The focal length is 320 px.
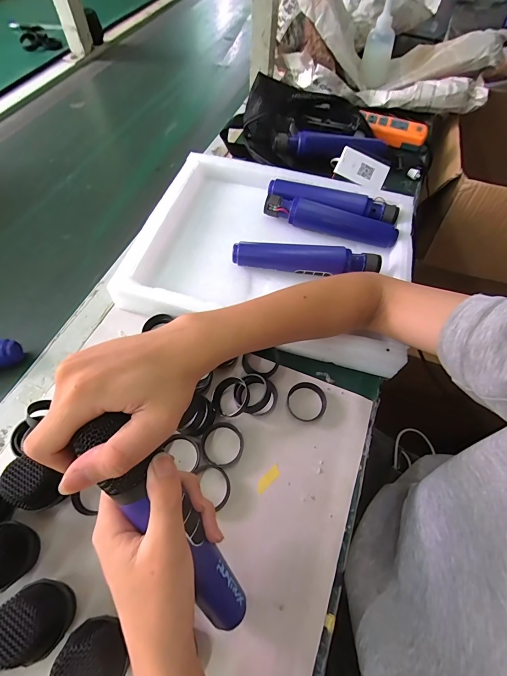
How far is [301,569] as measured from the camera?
290mm

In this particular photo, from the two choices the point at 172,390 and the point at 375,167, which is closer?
the point at 172,390

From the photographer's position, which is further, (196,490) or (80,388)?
(196,490)

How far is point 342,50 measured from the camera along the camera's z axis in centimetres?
69.9

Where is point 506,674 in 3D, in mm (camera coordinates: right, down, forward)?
(191, 254, 241)

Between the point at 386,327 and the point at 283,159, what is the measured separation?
1.282 ft

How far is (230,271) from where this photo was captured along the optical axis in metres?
0.429

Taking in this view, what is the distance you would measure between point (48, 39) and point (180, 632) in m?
1.205

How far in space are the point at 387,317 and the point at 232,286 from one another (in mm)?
190

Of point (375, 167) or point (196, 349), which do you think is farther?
point (375, 167)

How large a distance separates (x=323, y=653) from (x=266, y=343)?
10.34 inches

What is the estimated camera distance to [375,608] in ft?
1.046

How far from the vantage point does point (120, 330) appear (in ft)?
1.303

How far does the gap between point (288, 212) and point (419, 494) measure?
387 mm

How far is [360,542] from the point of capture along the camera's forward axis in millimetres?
391

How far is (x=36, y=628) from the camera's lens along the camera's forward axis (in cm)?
22.0

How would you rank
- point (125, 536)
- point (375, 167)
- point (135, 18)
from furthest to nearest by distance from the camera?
point (135, 18) > point (375, 167) > point (125, 536)

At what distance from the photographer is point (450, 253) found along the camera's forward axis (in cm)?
65.8

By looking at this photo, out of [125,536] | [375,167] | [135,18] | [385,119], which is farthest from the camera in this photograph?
[135,18]

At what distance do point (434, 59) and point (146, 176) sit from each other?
2.141ft

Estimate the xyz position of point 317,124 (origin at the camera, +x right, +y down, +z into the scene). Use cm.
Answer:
(12.0, -39.7, 59.2)

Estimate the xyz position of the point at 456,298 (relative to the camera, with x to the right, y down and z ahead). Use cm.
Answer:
(20.1, -3.9, 31.5)

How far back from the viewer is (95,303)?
1.374 ft
